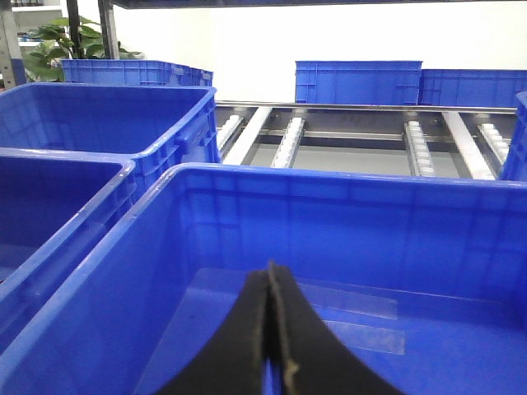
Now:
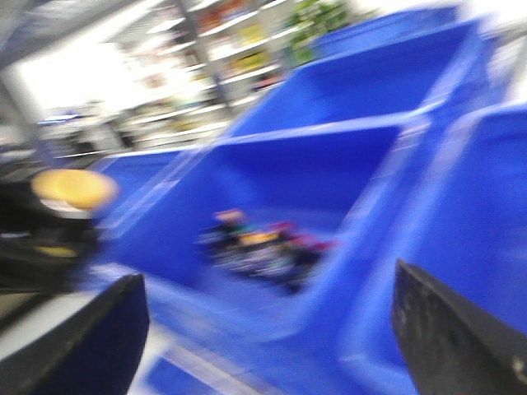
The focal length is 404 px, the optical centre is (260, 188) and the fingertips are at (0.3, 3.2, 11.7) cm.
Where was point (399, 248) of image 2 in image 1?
[80, 280]
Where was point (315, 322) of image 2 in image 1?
out of view
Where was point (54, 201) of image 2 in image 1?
out of view
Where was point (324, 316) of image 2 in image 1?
out of view
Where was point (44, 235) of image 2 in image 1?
out of view
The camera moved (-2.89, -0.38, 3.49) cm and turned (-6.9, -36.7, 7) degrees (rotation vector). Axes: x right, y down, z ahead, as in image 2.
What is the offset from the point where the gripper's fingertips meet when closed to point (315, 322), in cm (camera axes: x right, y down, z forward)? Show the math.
Match in image 1: out of view, so can't triangulate
Depth: about 33.1 cm
Right of the camera = (x - centre x) * depth / focal length = (315 - 260) * 33.1 / 404 = 4.5 cm
Down from the camera = (y - centre y) * depth / focal length = (322 - 188) * 33.1 / 404 = 11.0 cm
From the fingertips = (right, down, depth) - fingertips = (4.5, 11.0, 33.1) - (0.3, 3.2, 11.7) = (4.2, 7.8, 21.4) cm
Between the fingers? no
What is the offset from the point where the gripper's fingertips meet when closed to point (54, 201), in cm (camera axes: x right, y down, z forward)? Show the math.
Match in image 1: out of view, so can't triangulate
Depth: about 24.5 cm
Right of the camera = (x - centre x) * depth / focal length = (54 - 260) * 24.5 / 404 = -12.5 cm
Down from the camera = (y - centre y) * depth / focal length = (201 - 188) * 24.5 / 404 = 0.8 cm
From the fingertips = (right, down, depth) - fingertips = (-12.5, 0.8, 24.5) - (0.3, 3.2, 11.7) = (-12.8, -2.4, 12.8) cm
Between the fingers? no
